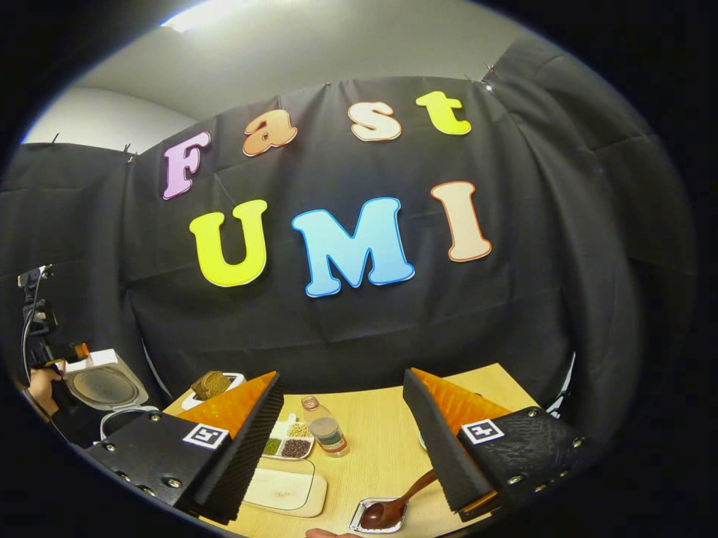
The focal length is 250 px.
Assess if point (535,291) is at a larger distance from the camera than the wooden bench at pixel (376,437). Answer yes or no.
Yes
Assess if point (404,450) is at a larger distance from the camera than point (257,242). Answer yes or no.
No
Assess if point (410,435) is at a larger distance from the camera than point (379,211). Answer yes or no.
No
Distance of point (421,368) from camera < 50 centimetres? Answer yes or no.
No
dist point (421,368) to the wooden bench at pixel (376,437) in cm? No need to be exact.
35 centimetres
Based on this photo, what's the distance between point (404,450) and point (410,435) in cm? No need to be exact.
5 centimetres
